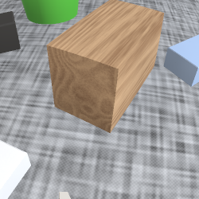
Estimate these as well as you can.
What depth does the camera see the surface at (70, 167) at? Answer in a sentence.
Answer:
In this image, the depth of the surface at (70, 167) is roughly 13cm.
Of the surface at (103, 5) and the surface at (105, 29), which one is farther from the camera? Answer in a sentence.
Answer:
Between the surface at (105, 29) and the surface at (103, 5), the object deeper in the scene is the surface at (103, 5).
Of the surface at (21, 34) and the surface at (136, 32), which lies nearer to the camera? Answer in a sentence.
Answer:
Looking at the surface at (21, 34) and the surface at (136, 32), the camera sits closer to the surface at (136, 32).
